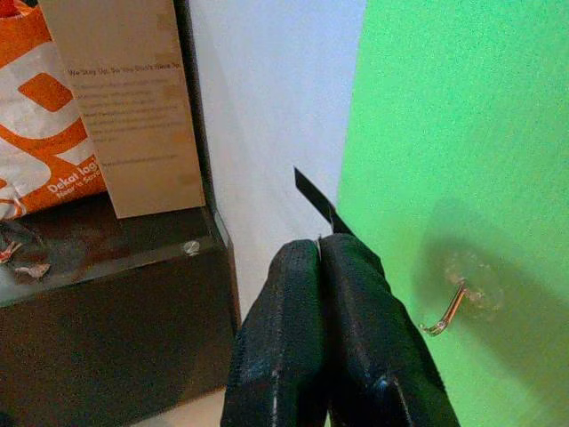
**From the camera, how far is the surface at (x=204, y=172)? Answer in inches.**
About 27 in.

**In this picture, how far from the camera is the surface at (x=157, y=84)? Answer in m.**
About 0.54 m.

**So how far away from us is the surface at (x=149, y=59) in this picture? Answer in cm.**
About 52 cm.

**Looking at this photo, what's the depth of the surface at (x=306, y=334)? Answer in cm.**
About 6 cm.

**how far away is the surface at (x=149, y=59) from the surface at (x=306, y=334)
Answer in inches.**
About 22 in.

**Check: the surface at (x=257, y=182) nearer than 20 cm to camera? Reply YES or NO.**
NO.

